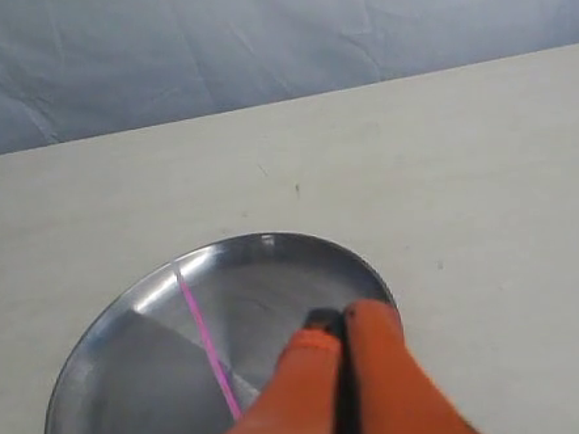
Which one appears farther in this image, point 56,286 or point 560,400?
point 56,286

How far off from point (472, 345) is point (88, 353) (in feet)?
0.974

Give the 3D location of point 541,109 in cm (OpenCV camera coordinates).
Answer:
(25.9, -11.0, 64.5)

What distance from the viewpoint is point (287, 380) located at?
9.0 cm

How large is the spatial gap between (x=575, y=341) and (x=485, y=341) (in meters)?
0.060

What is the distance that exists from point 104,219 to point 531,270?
1.431ft

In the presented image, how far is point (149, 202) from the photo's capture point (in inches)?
27.61

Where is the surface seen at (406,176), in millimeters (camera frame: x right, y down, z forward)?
(114, -39, 621)

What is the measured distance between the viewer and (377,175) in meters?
0.635

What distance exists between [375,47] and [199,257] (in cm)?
42.9

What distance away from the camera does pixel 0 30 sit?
904 mm

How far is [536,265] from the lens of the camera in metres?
0.495

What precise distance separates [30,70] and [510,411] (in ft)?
2.644

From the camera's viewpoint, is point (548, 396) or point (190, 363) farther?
point (190, 363)

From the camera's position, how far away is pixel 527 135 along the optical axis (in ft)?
2.029

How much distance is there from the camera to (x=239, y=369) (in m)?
0.496

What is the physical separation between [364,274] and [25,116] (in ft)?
2.281

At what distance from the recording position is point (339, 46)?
2.839 ft

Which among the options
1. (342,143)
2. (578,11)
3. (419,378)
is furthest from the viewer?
(578,11)

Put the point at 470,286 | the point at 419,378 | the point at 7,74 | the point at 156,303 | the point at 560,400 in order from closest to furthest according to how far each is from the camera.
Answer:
the point at 419,378 < the point at 560,400 < the point at 470,286 < the point at 156,303 < the point at 7,74

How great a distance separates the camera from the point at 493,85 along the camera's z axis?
70.3cm

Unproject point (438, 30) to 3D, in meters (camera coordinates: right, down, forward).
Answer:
(0.197, -0.247, 0.834)

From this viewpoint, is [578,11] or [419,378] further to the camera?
[578,11]
